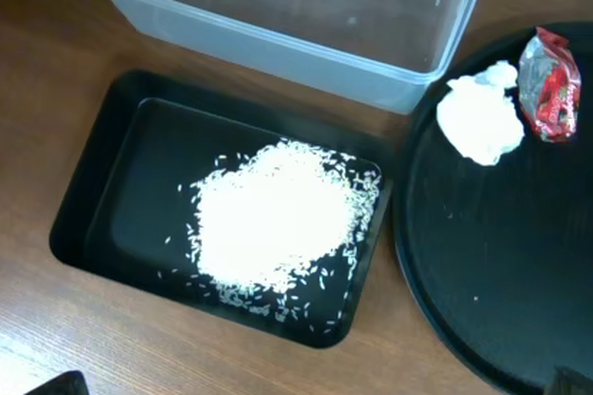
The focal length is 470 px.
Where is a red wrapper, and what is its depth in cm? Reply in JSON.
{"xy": [550, 76], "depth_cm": 40.7}
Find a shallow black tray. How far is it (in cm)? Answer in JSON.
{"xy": [168, 126], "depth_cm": 44.9}
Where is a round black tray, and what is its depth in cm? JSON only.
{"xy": [572, 251], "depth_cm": 42.0}
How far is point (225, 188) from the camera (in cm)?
43.7
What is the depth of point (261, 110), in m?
0.433
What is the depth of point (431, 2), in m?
0.465
